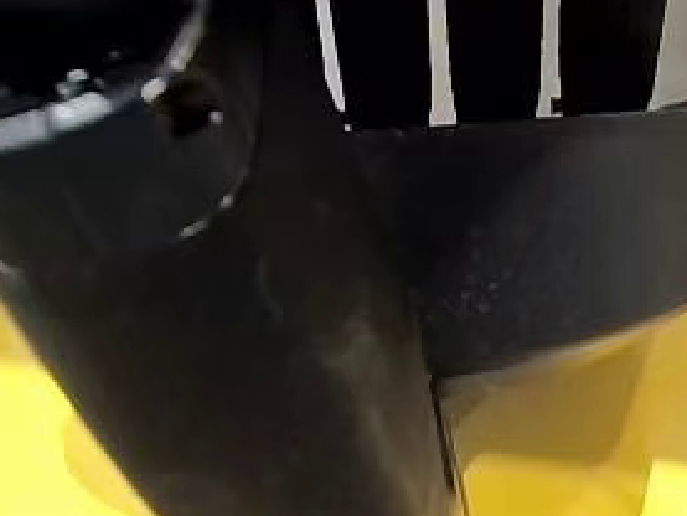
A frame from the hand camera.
Does the spot at (204, 321) lie beyond 5 in of the camera? Reply YES or NO.
Answer: NO
How far is the spot at (316, 465) from where the picture was taken?
Answer: 2.8 in
Work out how far the spot at (236, 355) is from the spot at (328, 365).
Answer: 0.3 in
